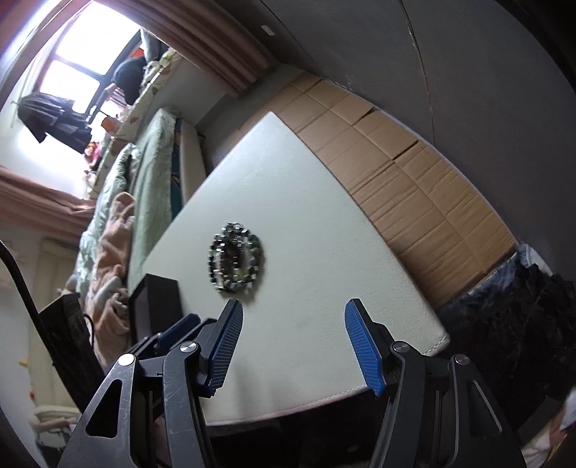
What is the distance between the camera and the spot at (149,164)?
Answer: about 73.4 centimeters
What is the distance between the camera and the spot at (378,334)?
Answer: about 8.3 centimeters
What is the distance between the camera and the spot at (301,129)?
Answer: about 90.4 centimeters
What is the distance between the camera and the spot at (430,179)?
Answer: about 54.3 centimeters
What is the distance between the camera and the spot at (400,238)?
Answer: about 56.3 centimeters
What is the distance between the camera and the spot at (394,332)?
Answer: about 13.7 centimeters
